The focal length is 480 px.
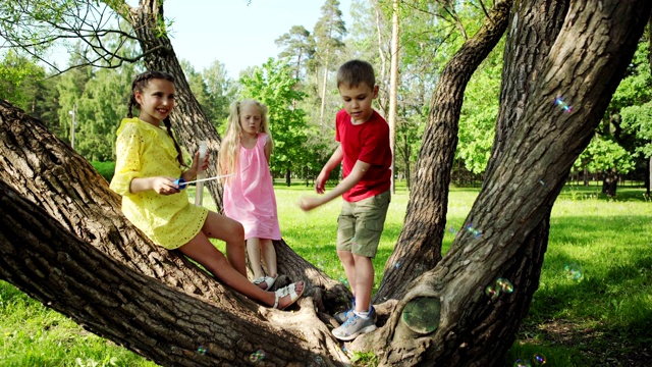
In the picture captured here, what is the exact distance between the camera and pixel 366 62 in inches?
116

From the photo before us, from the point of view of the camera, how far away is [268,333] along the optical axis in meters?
2.34

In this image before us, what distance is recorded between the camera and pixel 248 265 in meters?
3.84

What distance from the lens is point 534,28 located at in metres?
2.88

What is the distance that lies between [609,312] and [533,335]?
82 centimetres

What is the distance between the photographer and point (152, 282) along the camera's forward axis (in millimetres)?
2072

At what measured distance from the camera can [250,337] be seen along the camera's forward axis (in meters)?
2.23

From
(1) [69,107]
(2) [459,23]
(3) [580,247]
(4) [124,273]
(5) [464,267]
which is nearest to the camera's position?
(4) [124,273]

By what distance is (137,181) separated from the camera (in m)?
2.53

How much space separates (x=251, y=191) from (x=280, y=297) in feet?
4.28

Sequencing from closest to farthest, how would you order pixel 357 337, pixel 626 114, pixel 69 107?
pixel 357 337
pixel 626 114
pixel 69 107

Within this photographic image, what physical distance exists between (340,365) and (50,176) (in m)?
1.75

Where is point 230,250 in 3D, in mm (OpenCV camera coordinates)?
(-605, 424, 3043)

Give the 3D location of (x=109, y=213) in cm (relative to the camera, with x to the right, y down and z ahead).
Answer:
(-114, 16, 253)

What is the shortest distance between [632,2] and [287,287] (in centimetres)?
237

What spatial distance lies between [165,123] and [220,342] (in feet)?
5.09

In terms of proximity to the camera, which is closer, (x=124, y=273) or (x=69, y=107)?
(x=124, y=273)

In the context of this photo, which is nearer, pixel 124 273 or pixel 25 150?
pixel 124 273

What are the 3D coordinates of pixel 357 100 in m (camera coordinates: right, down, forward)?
(0.19, -0.52, 2.97)

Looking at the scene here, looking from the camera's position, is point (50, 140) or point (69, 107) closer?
point (50, 140)

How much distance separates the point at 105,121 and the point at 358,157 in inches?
1782

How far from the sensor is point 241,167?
162 inches

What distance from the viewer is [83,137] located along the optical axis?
43.0 meters
